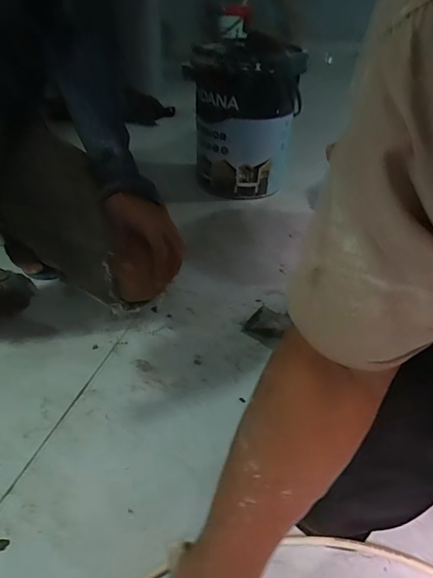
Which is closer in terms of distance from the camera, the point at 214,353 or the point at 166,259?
the point at 166,259

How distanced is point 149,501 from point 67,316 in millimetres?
391

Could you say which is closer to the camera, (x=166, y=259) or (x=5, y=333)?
(x=166, y=259)

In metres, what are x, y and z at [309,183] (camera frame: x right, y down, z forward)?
(0.288, -0.328, 1.286)

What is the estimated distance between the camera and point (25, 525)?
19.48 inches

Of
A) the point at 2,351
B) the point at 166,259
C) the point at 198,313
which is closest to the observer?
the point at 166,259

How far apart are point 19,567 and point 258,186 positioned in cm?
102.1

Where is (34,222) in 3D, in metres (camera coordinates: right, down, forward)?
(-0.255, -0.093, 0.582)

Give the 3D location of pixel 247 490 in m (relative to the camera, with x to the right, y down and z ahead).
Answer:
(0.024, 0.160, 0.329)

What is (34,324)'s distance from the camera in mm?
759

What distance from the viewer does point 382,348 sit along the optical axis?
0.271 metres

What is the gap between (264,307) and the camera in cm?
83.3

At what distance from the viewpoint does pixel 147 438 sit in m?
0.593

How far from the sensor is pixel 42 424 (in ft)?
1.959

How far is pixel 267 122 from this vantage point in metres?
1.079

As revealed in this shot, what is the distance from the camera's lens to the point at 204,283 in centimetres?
88.3

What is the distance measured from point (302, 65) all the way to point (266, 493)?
3.564 ft

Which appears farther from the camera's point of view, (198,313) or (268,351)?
(198,313)

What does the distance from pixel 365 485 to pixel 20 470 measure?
1.407 feet

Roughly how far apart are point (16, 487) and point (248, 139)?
0.918 metres

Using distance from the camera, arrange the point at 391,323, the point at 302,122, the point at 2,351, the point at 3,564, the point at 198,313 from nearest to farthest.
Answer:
the point at 391,323
the point at 3,564
the point at 2,351
the point at 198,313
the point at 302,122

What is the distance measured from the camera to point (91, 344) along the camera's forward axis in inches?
28.79

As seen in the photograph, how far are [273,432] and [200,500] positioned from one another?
0.267 m
